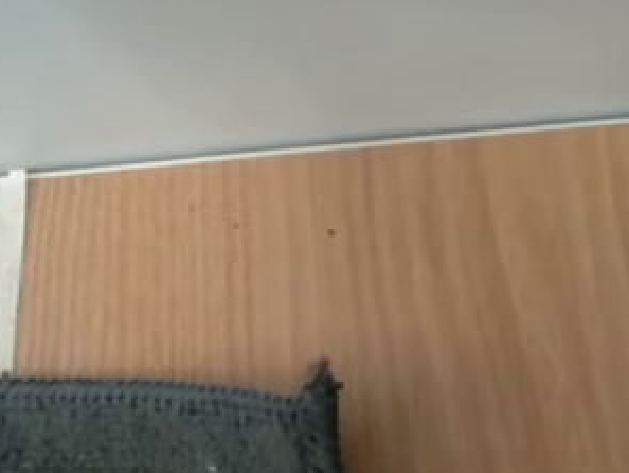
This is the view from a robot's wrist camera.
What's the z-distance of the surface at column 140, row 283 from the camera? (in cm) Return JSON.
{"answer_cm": 16.9}
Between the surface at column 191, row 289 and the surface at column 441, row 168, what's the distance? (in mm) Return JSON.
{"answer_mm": 55}
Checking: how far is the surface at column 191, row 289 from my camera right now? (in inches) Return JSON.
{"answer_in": 6.6}
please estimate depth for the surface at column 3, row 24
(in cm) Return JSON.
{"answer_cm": 13.4}
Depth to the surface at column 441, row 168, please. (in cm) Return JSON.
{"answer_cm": 16.5}
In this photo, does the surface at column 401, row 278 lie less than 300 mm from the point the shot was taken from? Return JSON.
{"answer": true}
